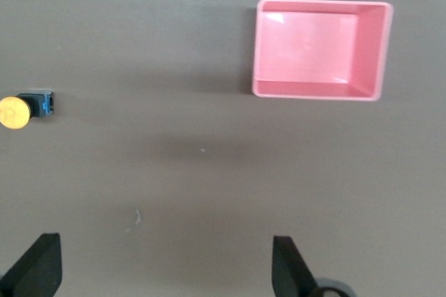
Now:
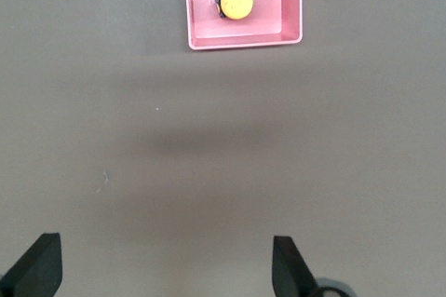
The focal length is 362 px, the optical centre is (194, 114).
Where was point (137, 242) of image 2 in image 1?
[162, 288]
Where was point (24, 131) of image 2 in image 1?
[57, 158]
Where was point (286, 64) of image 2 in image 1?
[348, 117]
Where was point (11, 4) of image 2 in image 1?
[61, 23]
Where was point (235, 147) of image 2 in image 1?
[281, 199]
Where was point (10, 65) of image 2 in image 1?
[51, 88]
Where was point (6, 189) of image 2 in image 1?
[30, 217]
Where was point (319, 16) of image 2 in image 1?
[392, 69]
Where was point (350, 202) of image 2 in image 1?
[400, 271]
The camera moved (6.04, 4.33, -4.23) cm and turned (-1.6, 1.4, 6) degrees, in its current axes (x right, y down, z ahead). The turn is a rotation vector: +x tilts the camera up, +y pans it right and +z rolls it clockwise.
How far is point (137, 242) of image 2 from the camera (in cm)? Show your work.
In image 1: (162, 288)
Lens distortion: small
Corrected for the turn = (162, 288) rotated by (1.6, -1.4, -6) degrees = (171, 279)
Shift in y = 279 − 242 = 37 px
Pixels from centre = 279 − 114 = 165 px
Depth = (focal length × move down − pixels from centre × move ahead) / shift = (362 × 4.33 − 165 × (-4.23)) / 37 = (1567.46 − (-697.95)) / 37 = 2265.41 / 37 = 61.2 cm
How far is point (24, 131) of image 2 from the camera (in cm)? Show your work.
In image 1: (57, 158)
Lens distortion: small
Corrected for the turn = (57, 158) rotated by (1.6, -1.4, -6) degrees = (52, 163)
Shift in y = 163 − 131 = 32 px
Pixels from centre = 163 − 114 = 49 px
Depth = (focal length × move down − pixels from centre × move ahead) / shift = (362 × 4.33 − 49 × (-4.23)) / 32 = (1567.46 − (-207.27)) / 32 = 1774.73 / 32 = 55.5 cm
